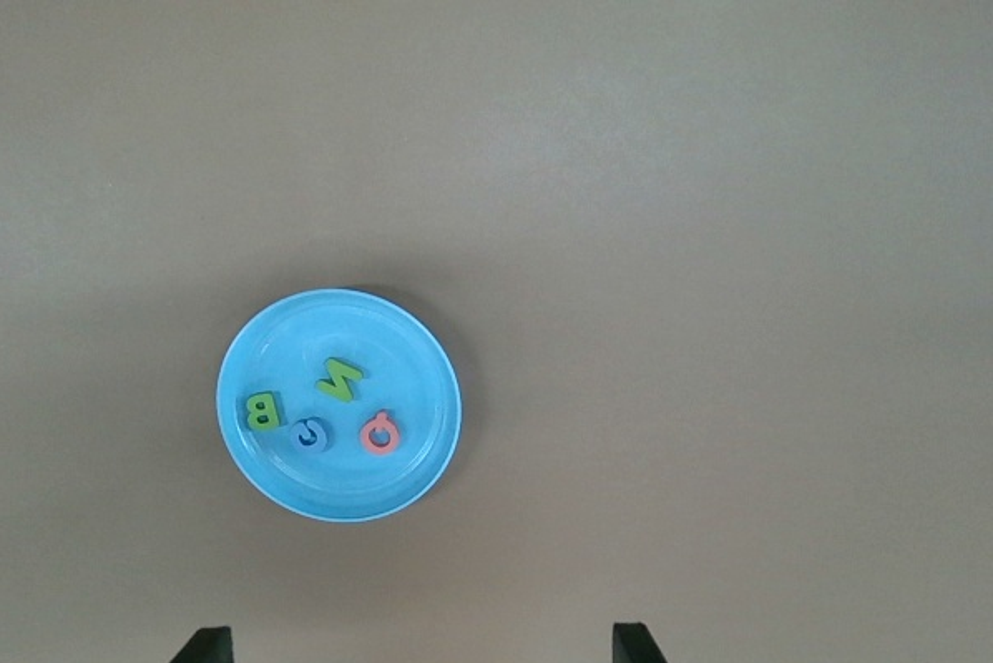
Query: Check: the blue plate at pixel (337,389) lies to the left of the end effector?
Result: yes
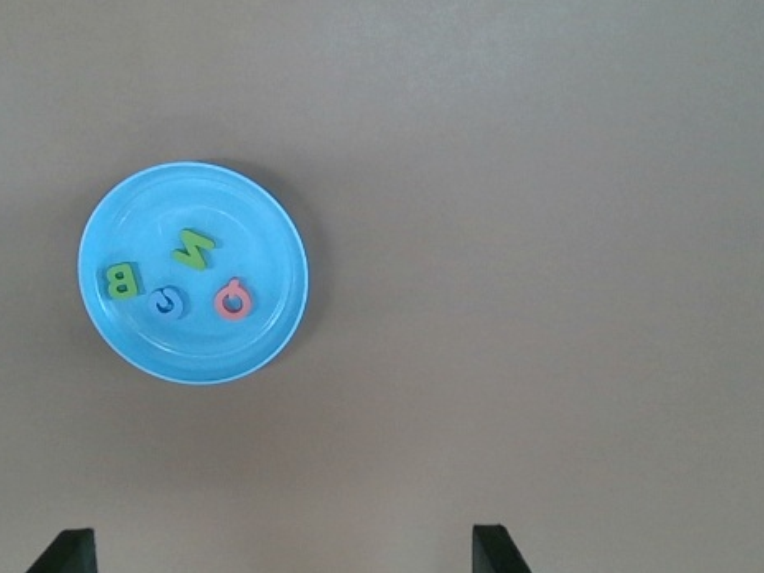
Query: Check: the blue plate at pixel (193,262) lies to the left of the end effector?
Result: yes
